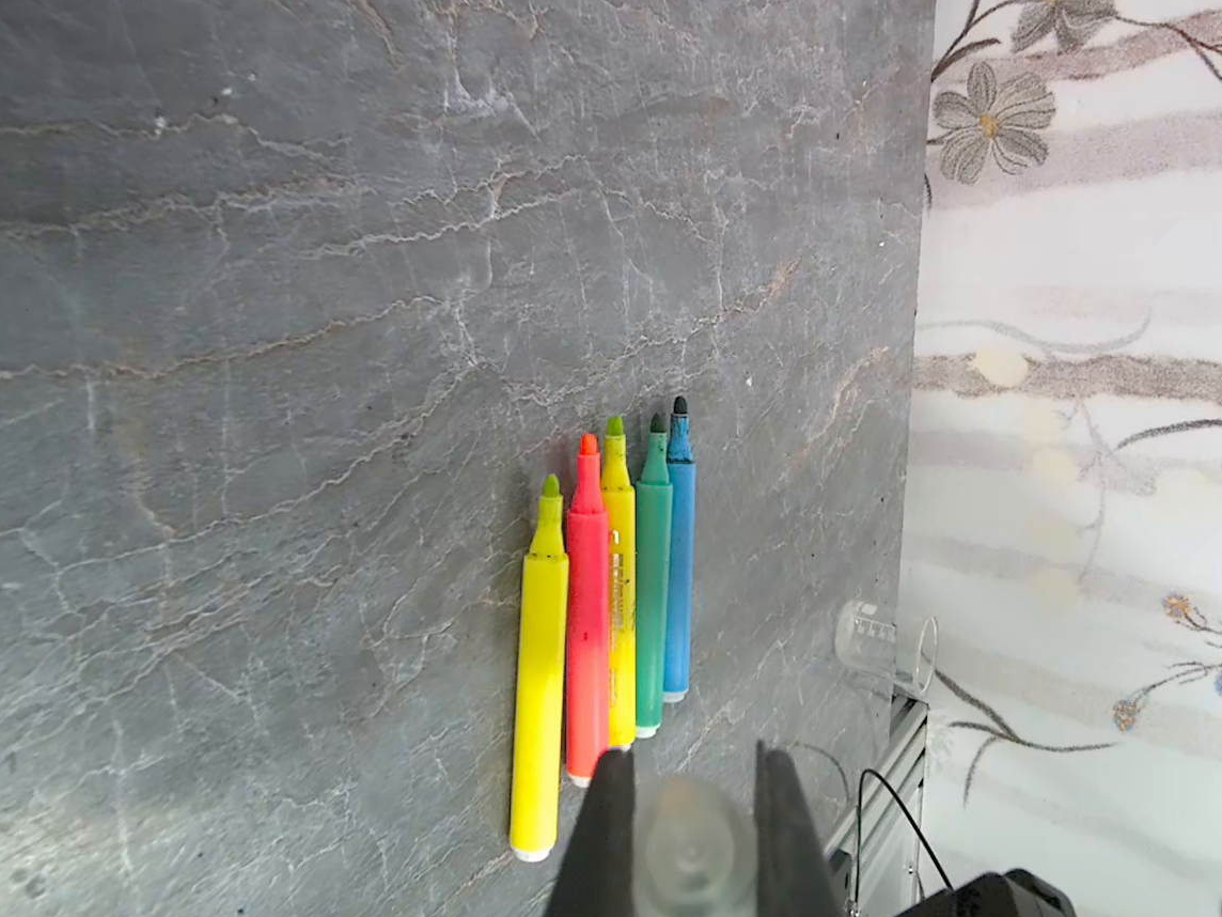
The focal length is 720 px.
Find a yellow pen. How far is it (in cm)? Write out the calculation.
Pixel: (542, 634)
Opposite edges: (532, 861), (550, 475)
Span in pixels = √((550 - 532)² + (861 - 475)²) = 386 px
True span ≈ 12.3 cm
Depth = focal length · true span / span in pixels = 720 · 12.3 / 386 = 22.9 cm
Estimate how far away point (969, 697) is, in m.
0.678
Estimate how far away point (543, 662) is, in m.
0.237
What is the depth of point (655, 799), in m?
0.081
